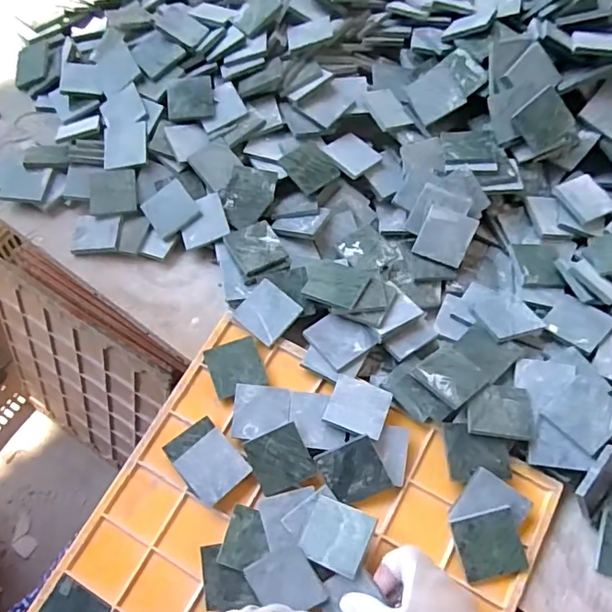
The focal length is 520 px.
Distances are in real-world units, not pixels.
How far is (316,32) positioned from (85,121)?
27.6 cm

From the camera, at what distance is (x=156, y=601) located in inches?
15.30

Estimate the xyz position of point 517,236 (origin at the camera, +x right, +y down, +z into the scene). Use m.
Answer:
(0.216, -0.067, 0.595)

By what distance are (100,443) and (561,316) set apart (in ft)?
2.392

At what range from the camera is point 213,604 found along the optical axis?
38.2cm

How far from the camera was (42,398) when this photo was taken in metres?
0.859

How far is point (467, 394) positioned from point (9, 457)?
0.792m

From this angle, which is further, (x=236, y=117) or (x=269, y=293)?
(x=236, y=117)

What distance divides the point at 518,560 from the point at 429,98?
467mm

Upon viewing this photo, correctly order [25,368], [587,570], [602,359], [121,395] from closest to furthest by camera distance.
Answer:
[587,570] → [602,359] → [121,395] → [25,368]

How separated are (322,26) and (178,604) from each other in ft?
2.003

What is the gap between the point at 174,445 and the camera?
1.440 ft

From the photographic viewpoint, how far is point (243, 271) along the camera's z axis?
0.519 metres

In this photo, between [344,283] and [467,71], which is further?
[467,71]

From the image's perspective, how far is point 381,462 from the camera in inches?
17.10

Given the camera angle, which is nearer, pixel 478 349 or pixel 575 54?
pixel 478 349

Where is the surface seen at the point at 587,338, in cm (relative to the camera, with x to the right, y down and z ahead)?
(25.2, 3.4, 51.7)

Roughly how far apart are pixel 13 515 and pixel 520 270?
0.846 m

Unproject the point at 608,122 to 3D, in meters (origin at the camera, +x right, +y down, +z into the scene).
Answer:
(0.309, -0.185, 0.624)

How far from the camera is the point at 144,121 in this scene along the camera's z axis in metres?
0.572

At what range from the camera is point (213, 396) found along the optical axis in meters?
0.471

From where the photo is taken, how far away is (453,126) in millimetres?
635

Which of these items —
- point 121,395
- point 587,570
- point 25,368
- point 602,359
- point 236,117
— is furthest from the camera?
point 25,368
